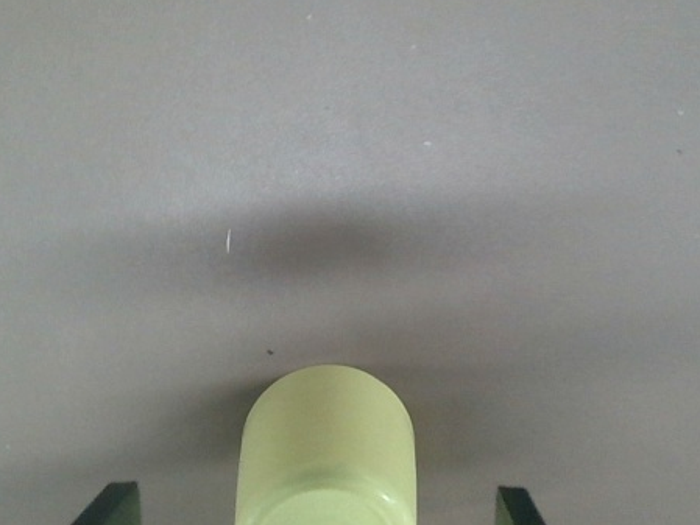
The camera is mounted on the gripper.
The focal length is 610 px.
Query: Could you estimate how far the spot at pixel (x=328, y=306) is from the camera?
Result: 10.2 inches.
Query: How far away from the viewer does the spot at pixel (x=335, y=125) sit?
Result: 10.0 inches.
Query: Could you work out the distance between the spot at pixel (x=45, y=156) and the spot at pixel (x=473, y=254)?
Result: 7.2 inches.
Query: Does the spot at pixel (x=217, y=426) fall at a range of less than 4 inches from the camera? (yes/no)
Result: No.
Query: Let me know whether the spot at pixel (x=45, y=156) is farther from the camera than 5 inches. (yes/no)
Result: Yes.
Query: Camera distance of the spot at pixel (x=103, y=331)?
Result: 10.1 inches.
Query: depth of the spot at pixel (x=473, y=254)
Result: 10.2 inches.
Query: Say the depth of the spot at pixel (x=217, y=324).
Result: 10.2 inches.
